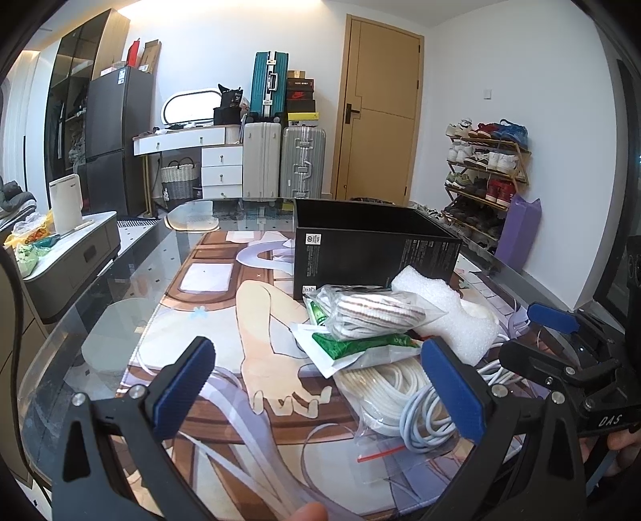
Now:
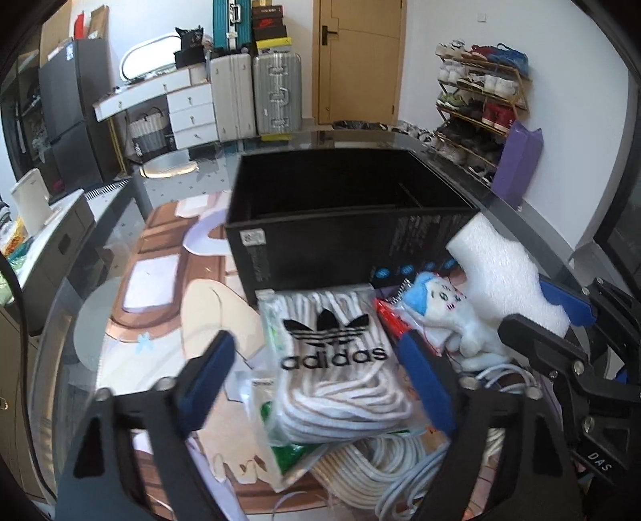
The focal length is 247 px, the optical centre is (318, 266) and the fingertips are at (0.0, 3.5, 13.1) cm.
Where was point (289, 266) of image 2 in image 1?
[328, 268]
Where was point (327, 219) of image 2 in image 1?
[364, 232]
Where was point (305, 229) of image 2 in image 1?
[347, 240]
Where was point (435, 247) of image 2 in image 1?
[431, 266]
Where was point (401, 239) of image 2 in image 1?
[407, 257]
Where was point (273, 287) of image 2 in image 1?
[315, 284]
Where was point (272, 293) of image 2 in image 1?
[314, 288]
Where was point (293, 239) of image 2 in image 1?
[337, 246]
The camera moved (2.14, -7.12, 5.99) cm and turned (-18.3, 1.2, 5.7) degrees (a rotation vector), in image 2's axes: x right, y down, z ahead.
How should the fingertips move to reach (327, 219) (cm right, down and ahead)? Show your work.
Match in image 1: (364, 232)
Lens distortion: small
Corrected for the turn = (364, 232) rotated by (18.3, -1.2, -5.7) degrees = (355, 140)
Disparity in y = 140 − 219 = -79 px
Pixels from centre = 140 − 266 = -126 px
Depth = (focal length × move down − pixels from centre × move ahead) / disparity = (247 × (-7.12) − (-126) × 5.99) / (-79) = (-1758.64 − (-754.74)) / (-79) = -1003.9 / (-79) = 12.7 cm
Right of the camera = (x − centre x) × depth / focal length = (327 − 318) × 12.7 / 247 = 0.5 cm
Down from the camera = (y − centre y) × depth / focal length = (219 − 266) × 12.7 / 247 = -2.4 cm
Offset = (right, down, depth) − fingertips = (0.5, -2.4, 12.7) − (0.0, 3.5, 13.1) = (0.5, -5.9, -0.4) cm
If I closed now, would that point be between the fingertips? no
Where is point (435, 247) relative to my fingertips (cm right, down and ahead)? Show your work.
Match in image 1: (431, 266)
Lens distortion: small
Corrected for the turn = (431, 266) rotated by (18.3, -1.2, -5.7) degrees = (427, 173)
Disparity in y = 173 − 247 = -74 px
Pixels from centre = 173 − 266 = -93 px
Depth = (focal length × move down − pixels from centre × move ahead) / disparity = (247 × (-7.12) − (-93) × 5.99) / (-74) = (-1758.64 − (-557.07)) / (-74) = -1201.57 / (-74) = 16.2 cm
Right of the camera ≈ 8.4 cm
Down from the camera ≈ -1.4 cm
Offset = (right, down, depth) − fingertips = (8.4, -1.4, 16.2) − (0.0, 3.5, 13.1) = (8.4, -4.9, 3.1) cm
If I closed now, would that point be between the fingertips? no
